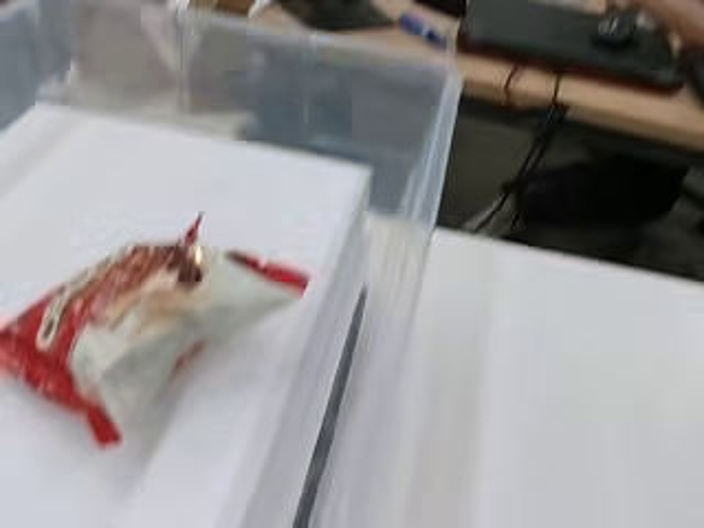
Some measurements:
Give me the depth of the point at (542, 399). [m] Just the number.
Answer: 0.487
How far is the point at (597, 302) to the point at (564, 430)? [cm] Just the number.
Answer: 14.4
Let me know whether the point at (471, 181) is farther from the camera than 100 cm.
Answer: yep
